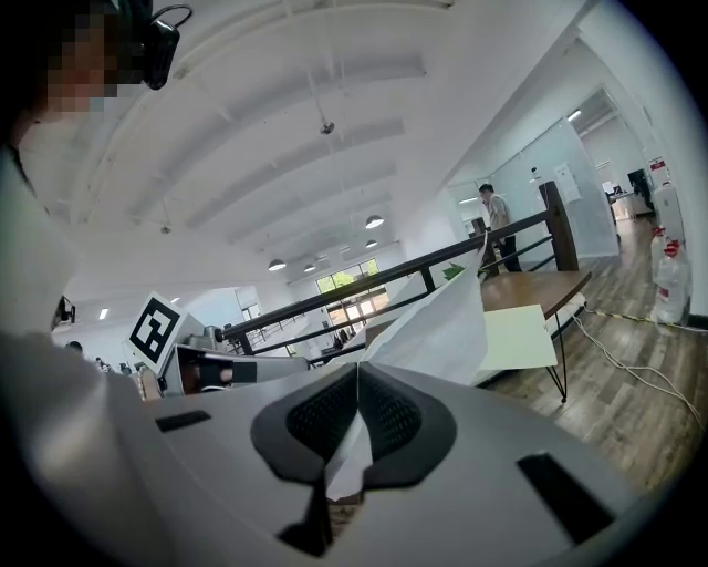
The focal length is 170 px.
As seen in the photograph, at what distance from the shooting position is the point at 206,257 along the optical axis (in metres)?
3.68

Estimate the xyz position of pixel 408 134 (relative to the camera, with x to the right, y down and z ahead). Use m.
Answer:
(1.049, -2.997, 2.670)

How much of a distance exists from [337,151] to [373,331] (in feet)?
11.66

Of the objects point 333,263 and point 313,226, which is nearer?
point 313,226

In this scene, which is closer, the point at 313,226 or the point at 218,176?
the point at 218,176

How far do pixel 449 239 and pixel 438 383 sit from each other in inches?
162.63

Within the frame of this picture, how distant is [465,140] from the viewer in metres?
1.60

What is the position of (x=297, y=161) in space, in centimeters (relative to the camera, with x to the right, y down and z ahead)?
(-118.5, -238.6, 278.1)

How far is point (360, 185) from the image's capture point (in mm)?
4075

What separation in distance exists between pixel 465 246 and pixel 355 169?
3.58 meters

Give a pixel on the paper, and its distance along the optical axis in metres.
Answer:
(443,327), 0.138 metres

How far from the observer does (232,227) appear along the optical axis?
3753 mm

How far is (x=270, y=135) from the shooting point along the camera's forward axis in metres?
2.03

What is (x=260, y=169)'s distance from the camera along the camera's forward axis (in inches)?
103.47

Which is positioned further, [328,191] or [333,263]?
[333,263]

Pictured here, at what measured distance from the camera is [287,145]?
7.733ft

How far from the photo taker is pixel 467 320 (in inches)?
5.61

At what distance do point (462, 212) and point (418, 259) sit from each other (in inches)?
142.05
